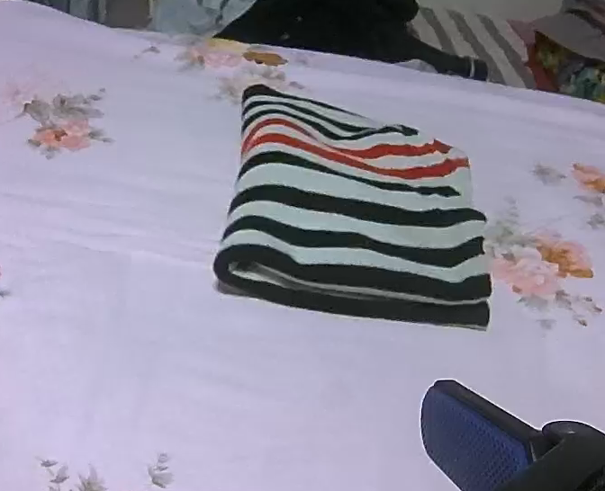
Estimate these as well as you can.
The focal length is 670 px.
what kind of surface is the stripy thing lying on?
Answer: it's on a pale pinkish-white sheet with a floral print.
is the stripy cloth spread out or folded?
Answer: folded
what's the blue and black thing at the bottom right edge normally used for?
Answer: gripping and picking things up
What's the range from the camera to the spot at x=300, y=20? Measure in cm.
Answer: 147.8
